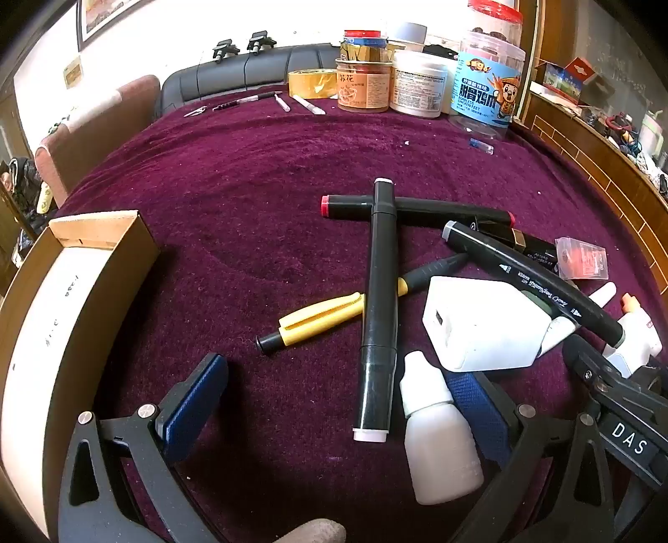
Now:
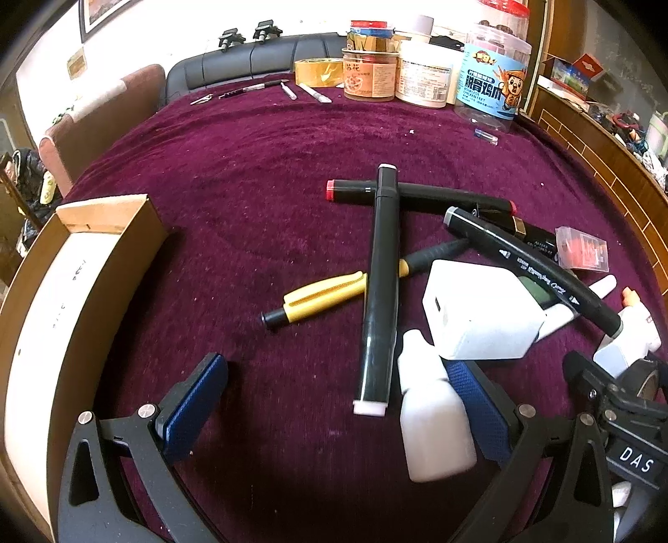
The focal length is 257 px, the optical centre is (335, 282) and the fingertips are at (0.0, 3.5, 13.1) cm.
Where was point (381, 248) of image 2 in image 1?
[379, 267]
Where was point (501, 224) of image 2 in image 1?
[500, 237]
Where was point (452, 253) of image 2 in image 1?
[451, 268]
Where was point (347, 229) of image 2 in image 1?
[343, 247]
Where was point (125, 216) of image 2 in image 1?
[116, 232]
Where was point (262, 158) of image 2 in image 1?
[255, 173]
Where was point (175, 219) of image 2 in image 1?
[168, 237]
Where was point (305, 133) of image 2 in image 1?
[299, 145]
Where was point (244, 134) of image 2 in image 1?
[237, 147]
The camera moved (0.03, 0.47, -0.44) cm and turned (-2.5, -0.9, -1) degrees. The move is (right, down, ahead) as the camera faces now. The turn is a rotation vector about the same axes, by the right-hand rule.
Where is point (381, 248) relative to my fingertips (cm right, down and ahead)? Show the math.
Same point in image 1: (379, 267)
Lens distortion: small
Corrected for the turn = (379, 267) rotated by (2.5, 0.9, 1) degrees = (384, 256)
Shift in y = 256 - 248 = 8 px, too small to triangulate
Depth by eye ~ 11.9 cm
Right of the camera = (x - centre x) * depth / focal length = (381 - 335) * 11.9 / 257 = 2.1 cm
Down from the camera = (y - centre y) * depth / focal length = (248 - 282) * 11.9 / 257 = -1.6 cm
From the fingertips = (right, down, depth) - fingertips = (2.1, -1.6, 11.9) - (0.0, 3.5, 13.1) = (2.1, -5.1, -1.2) cm
If I closed now, would that point be between the fingertips? no
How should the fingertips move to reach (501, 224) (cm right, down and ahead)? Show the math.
Same point in image 1: (500, 237)
Lens distortion: too large to triangulate
Depth by eye ~ 14.0 cm
Right of the camera ~ 10.9 cm
Down from the camera ~ -3.8 cm
From the fingertips = (right, down, depth) - fingertips = (10.9, -3.8, 14.0) - (0.0, 3.5, 13.1) = (10.9, -7.3, 0.9) cm
If I closed now, would that point be between the fingertips? no
